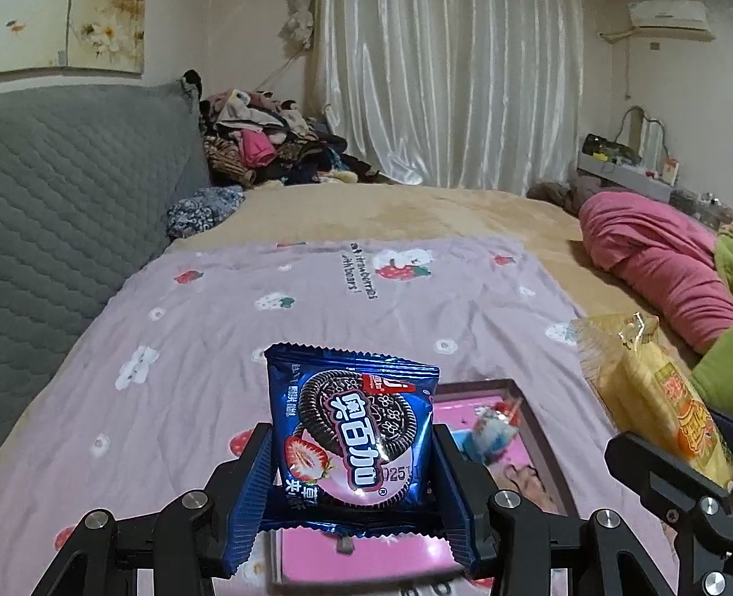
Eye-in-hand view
Give the depth of the blue-and-white wrapped candy at column 492, row 434 relative to the camera. In cm, please. A rough figure will do. -> 34 cm
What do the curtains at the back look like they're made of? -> Shiny, satin-like fabric
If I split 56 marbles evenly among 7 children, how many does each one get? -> Each child gets 8 marbles.
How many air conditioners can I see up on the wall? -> One
Is the spot at pixel column 281, row 70 nearer than 370 cm to the camera or not? -> yes
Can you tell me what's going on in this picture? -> A black gripper holds a blue packet of strawberry cookies above a bed with a pink-lined tray on it, in a bedroom with pale curtains and a heap of clothes.
Which object lies further away from the lens, the lilac strawberry-print sheet at column 179, row 394 or the blue cookie packet at column 352, row 440? -> the lilac strawberry-print sheet
From this vantage point, how far off is the pink-lined tray at column 543, row 440? In cm, please. A rough figure will do. -> 35 cm
